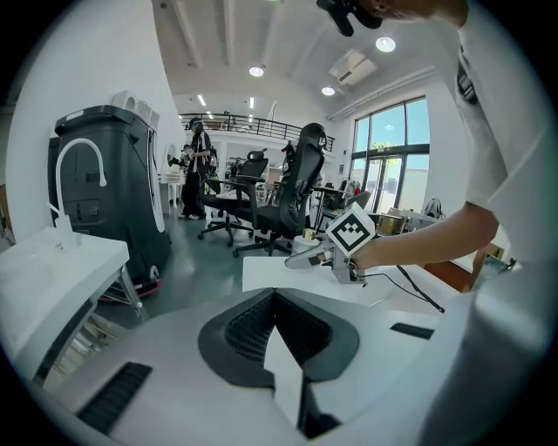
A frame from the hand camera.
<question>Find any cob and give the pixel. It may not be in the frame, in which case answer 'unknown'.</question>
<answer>unknown</answer>
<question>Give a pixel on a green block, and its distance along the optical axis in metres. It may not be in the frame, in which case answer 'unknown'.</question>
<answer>unknown</answer>
<question>Please estimate how far the spot at (215, 275) lies from the person near (196, 166). Use metres. Round it. Number only. It may not be in the frame, in which case answer 'unknown'.</question>
<answer>1.6</answer>
